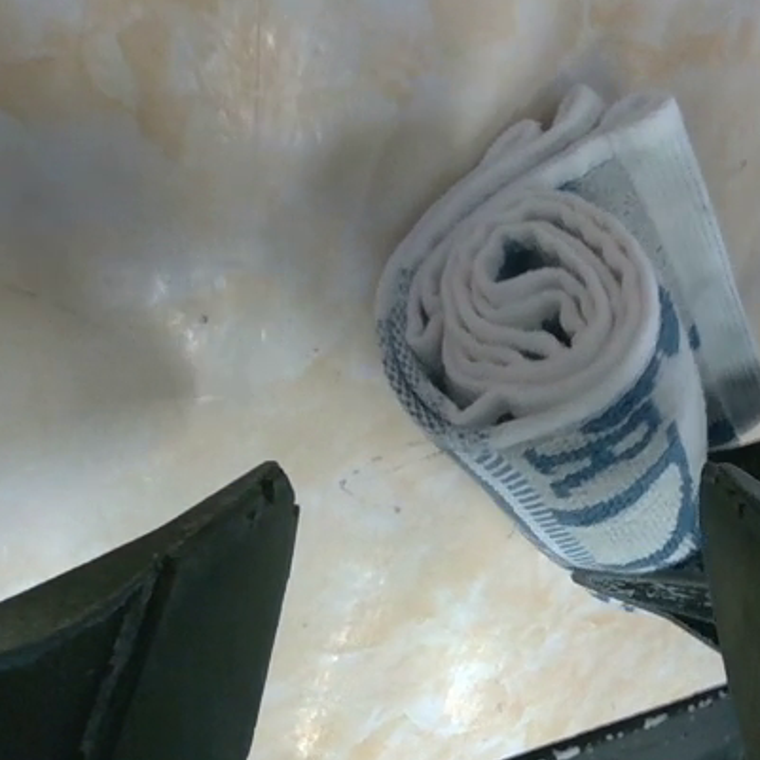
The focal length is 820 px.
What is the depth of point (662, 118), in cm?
17.4
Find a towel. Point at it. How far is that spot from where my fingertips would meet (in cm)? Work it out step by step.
Where the fingertips would meet: at (494, 485), depth ≈ 14.9 cm
Towel: at (561, 326), depth ≈ 15.6 cm
Forward = object depth − fingertip depth = 15.6 − 14.9 = 0.7 cm
Right of the fingertips ≈ 1.3 cm
Down from the fingertips ≈ -2.9 cm
Straight-line distance = √(forward² + right² + down²) = √(0.7² + 1.3² + (-2.9)²) = 3.3 cm
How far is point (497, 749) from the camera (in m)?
0.31
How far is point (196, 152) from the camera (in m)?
0.14
